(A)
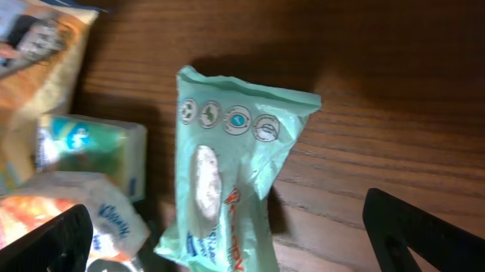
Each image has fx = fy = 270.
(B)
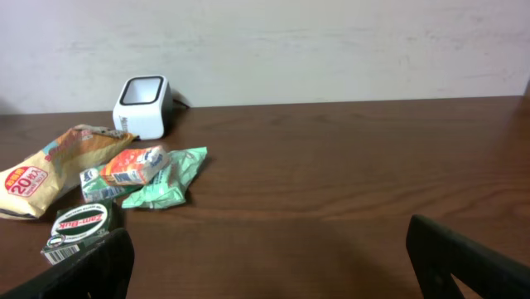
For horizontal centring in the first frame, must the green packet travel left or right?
Right.
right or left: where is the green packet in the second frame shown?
Left.
